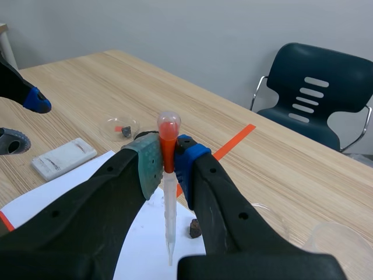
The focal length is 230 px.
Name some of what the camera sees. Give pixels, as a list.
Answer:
- pipette (169, 204)

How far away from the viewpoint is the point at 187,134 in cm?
55.7

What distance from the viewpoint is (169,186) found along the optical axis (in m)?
0.14

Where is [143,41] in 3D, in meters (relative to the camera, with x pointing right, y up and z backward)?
(-0.241, 0.504, -1.180)

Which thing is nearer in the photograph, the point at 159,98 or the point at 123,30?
the point at 159,98

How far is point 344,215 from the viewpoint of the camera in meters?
0.42

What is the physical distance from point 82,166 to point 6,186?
12.3 centimetres

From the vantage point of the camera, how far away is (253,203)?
0.42 m

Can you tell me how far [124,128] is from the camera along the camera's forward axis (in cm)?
51.3

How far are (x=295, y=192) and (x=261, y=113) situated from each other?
823 millimetres

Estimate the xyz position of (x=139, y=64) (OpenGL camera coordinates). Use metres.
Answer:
(-0.188, 0.282, -0.856)

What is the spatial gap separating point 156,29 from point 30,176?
3.145 ft

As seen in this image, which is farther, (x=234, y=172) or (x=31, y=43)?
(x=31, y=43)

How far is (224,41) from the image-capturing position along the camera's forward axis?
113.0cm

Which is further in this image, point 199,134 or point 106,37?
point 106,37

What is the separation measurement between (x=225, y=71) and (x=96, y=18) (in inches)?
28.00

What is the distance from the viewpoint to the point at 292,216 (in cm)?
40.8

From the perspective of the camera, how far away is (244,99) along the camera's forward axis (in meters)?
1.32
